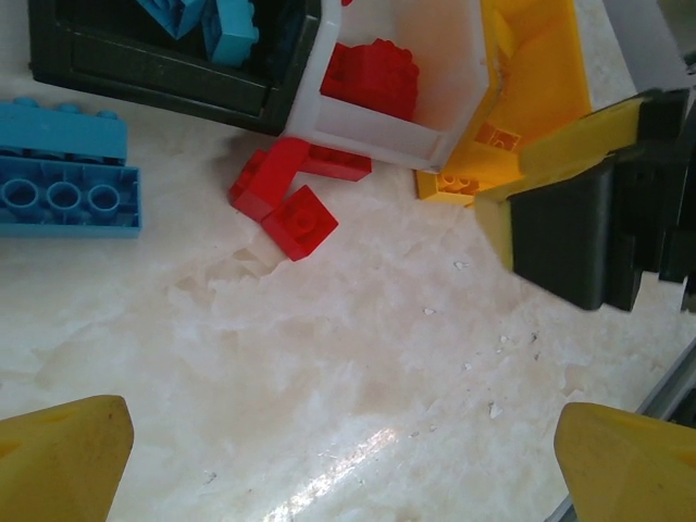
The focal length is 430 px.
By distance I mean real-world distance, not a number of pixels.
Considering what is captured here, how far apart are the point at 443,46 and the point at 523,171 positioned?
4.65 inches

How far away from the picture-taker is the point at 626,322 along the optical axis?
1.485 ft

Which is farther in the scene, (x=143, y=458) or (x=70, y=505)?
(x=143, y=458)

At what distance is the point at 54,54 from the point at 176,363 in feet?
0.50

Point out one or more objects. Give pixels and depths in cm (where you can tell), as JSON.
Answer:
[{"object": "orange bin", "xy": [538, 75]}, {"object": "black bin", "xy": [164, 64], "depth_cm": 20.6}]

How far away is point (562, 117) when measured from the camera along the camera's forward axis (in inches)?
13.13

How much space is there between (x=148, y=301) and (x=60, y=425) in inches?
6.10

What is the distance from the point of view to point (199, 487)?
0.711 ft

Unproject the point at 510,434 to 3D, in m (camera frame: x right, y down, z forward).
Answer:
(0.134, 0.134, 0.335)

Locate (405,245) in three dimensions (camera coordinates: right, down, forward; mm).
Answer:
(47, -14, 316)

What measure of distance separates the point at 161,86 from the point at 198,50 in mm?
57

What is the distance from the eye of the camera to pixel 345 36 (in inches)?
12.71

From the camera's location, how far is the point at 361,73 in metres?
0.27

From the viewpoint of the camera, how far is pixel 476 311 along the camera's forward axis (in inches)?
13.44

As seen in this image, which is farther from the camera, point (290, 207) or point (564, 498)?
point (564, 498)

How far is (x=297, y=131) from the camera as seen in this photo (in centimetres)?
24.8

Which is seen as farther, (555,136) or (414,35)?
(414,35)

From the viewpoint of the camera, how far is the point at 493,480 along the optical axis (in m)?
0.32
